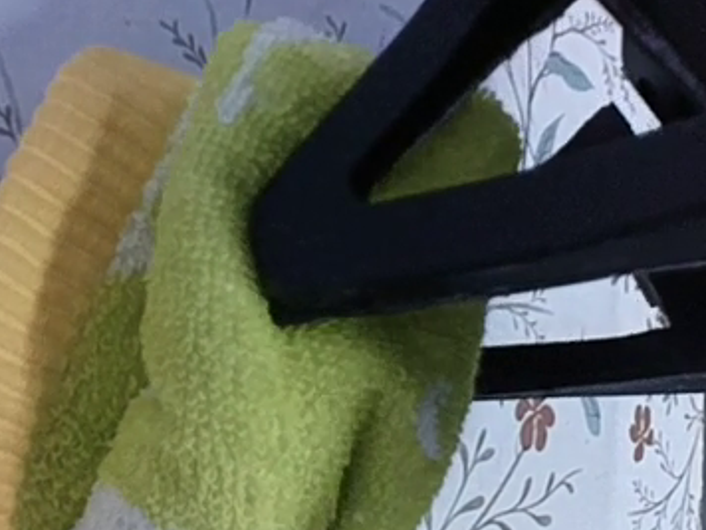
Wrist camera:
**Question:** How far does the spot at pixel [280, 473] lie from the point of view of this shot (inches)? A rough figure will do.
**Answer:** around 3 in

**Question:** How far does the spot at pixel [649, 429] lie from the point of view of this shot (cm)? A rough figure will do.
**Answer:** around 21 cm

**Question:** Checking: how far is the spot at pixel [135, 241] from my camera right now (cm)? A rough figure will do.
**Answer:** around 9 cm

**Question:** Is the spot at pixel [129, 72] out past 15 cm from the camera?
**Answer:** nope

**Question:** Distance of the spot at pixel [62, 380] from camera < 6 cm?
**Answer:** nope

